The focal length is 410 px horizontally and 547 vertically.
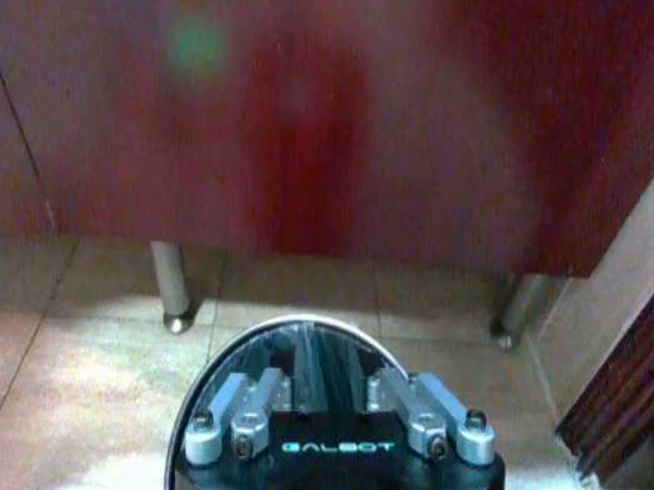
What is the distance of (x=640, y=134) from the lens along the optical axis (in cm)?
49.8

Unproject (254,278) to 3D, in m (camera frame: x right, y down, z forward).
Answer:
(-0.147, 0.050, 0.810)

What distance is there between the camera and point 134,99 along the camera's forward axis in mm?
446

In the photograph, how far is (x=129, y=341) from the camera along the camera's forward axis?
0.70 m

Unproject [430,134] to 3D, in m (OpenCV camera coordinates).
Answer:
(0.120, -0.097, 0.484)

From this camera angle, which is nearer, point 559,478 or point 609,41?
point 609,41

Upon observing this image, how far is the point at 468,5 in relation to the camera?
0.41m

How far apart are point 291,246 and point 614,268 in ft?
1.50

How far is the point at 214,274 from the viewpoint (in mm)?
803

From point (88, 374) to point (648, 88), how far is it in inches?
32.56

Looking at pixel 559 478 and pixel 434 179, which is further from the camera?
pixel 559 478

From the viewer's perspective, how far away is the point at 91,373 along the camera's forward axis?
0.66 meters

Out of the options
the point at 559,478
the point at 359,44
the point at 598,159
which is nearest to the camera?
the point at 359,44

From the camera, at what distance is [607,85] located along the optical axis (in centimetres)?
46.0

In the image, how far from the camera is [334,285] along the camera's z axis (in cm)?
82.5

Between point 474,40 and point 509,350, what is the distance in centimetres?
51.3

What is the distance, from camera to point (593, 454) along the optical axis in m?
0.63

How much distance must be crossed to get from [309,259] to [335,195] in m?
0.34

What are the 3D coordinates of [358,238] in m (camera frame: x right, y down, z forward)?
(0.042, -0.007, 0.570)

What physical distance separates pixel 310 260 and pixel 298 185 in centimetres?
34.4

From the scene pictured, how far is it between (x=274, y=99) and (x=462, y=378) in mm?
514

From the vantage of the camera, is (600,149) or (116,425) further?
(116,425)

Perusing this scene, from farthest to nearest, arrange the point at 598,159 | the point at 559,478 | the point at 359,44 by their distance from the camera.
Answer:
1. the point at 559,478
2. the point at 598,159
3. the point at 359,44
